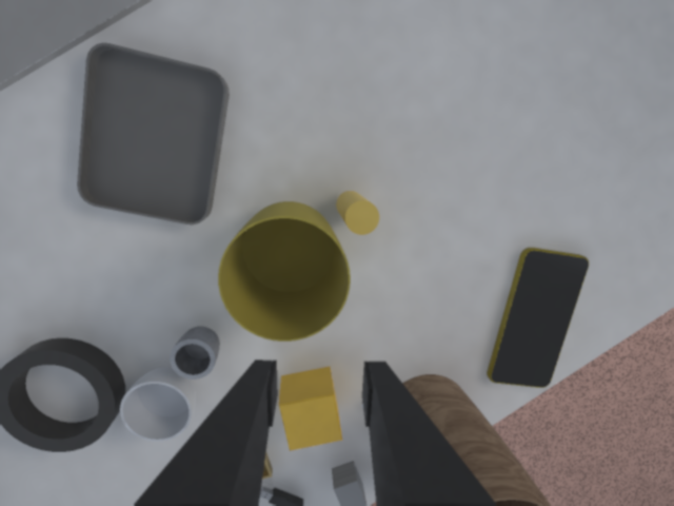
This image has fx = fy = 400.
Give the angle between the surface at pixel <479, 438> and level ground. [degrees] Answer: 88
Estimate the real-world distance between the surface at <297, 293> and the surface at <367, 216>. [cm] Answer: 11.7
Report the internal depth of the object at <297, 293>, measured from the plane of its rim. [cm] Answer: 9.4
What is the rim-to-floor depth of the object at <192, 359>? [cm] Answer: 2.6
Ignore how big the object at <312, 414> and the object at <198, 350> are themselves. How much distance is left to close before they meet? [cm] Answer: 6.4
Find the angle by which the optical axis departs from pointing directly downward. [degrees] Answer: 15
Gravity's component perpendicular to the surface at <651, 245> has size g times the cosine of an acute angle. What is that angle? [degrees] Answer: 0
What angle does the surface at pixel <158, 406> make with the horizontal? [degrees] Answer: 0
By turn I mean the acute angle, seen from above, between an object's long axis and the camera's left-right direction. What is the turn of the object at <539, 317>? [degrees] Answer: 80
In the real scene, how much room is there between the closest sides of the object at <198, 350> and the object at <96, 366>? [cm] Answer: 6.2
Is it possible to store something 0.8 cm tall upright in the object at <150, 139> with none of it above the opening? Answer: Yes
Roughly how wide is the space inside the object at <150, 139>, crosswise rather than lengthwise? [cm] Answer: 10.1
